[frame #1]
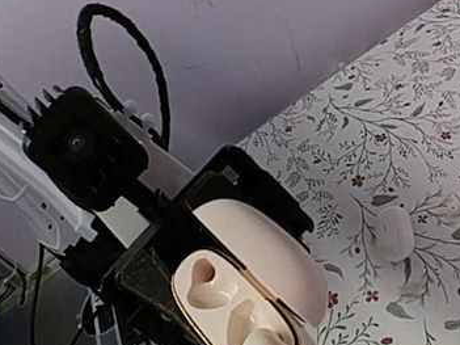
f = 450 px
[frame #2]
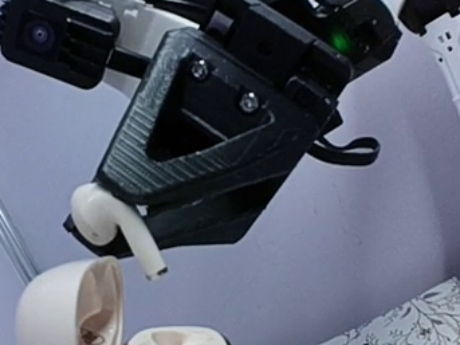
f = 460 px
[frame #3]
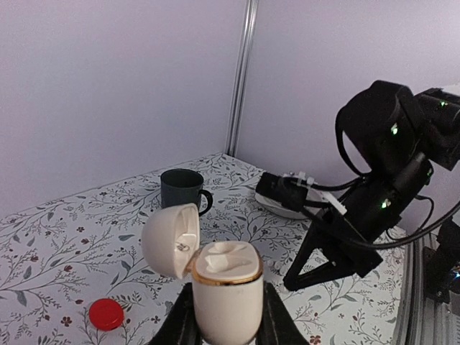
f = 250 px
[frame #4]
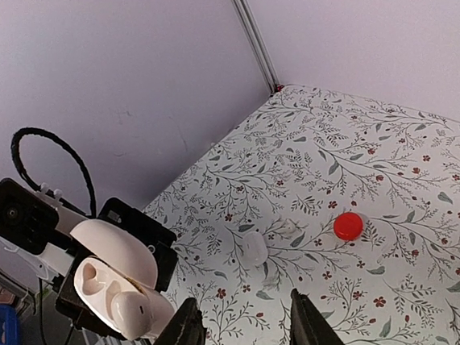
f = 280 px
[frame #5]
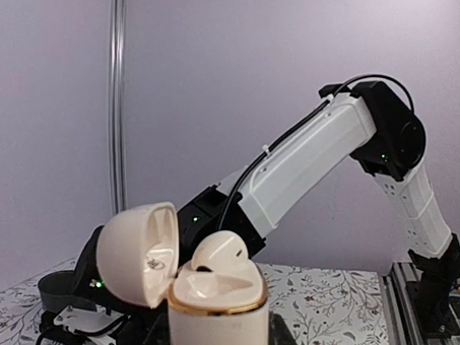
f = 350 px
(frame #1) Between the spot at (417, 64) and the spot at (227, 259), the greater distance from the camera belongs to the spot at (417, 64).
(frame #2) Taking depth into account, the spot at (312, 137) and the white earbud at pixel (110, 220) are 7.9cm apart.
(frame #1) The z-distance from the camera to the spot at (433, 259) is 41.5cm.
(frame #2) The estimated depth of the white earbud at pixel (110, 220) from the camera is 11.4cm.
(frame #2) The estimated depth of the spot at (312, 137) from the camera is 16.0cm.
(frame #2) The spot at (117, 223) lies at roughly 11.4cm from the camera.
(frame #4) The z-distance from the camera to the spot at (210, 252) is 50.9cm.
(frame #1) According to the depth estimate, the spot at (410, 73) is 62.9cm from the camera.
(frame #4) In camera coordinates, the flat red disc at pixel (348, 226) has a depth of 40.6cm.
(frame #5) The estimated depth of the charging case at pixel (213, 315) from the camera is 6.2cm.
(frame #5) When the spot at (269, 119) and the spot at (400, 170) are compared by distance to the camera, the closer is the spot at (400, 170).
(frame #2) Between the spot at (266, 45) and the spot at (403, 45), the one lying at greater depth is the spot at (403, 45).
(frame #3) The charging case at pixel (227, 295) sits 6.1cm from the camera.
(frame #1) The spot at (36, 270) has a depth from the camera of 79.5cm.
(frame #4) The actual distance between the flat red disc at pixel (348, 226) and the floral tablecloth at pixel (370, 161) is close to 16.4cm.
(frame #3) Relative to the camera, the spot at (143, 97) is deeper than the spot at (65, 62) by 19.2cm.
